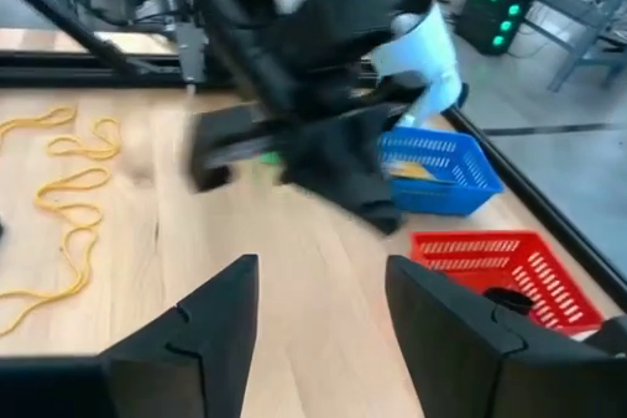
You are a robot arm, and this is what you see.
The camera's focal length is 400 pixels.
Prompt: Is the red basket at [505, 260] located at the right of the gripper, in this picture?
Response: Yep.

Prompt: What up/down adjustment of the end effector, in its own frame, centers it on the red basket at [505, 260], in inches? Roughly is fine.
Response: 6 down

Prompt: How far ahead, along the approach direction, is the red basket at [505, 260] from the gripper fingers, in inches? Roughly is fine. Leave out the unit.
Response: 12

